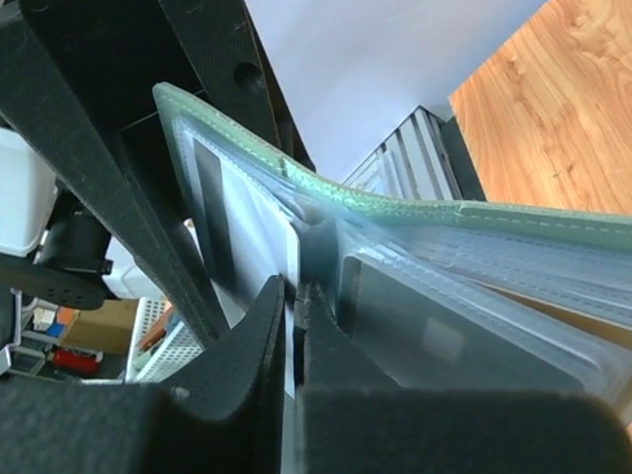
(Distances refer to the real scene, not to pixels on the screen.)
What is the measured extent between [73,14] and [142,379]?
896 mm

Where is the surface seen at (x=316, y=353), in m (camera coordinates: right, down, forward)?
(0.000, 0.019, 0.092)

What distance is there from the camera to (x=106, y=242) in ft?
1.542

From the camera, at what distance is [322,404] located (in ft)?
0.111

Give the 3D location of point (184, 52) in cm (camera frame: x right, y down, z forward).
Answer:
(-3.7, -5.1, 15.3)

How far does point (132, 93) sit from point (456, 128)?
0.572 metres

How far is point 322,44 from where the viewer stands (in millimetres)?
659

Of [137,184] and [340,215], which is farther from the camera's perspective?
[137,184]

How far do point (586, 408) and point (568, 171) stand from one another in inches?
20.15

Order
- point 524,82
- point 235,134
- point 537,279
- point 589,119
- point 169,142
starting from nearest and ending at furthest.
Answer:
point 537,279 < point 235,134 < point 169,142 < point 589,119 < point 524,82

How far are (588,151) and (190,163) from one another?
1.423 feet

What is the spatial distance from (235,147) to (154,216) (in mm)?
42

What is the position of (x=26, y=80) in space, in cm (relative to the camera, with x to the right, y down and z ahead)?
(-7.6, -4.1, 14.4)

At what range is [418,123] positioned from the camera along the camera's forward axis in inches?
28.41

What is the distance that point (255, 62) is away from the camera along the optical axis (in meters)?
0.157

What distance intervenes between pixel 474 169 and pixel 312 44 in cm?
24.4

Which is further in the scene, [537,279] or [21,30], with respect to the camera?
[21,30]

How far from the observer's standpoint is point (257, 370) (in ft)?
0.280

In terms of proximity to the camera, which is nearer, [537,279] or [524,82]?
[537,279]

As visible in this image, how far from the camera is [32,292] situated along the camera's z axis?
0.448 metres

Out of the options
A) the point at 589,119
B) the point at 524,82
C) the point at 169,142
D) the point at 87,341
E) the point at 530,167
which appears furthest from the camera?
the point at 87,341

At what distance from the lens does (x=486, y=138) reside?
599 mm

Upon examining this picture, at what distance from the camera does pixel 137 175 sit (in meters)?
0.163
